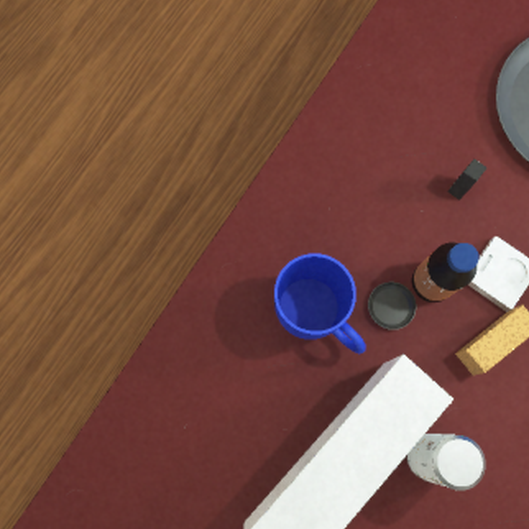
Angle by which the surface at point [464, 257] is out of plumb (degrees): 90°
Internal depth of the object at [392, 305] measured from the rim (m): 0.01 m
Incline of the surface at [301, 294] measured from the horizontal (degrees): 0°
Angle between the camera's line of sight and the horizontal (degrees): 78°
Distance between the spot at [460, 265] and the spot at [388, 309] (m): 0.15 m
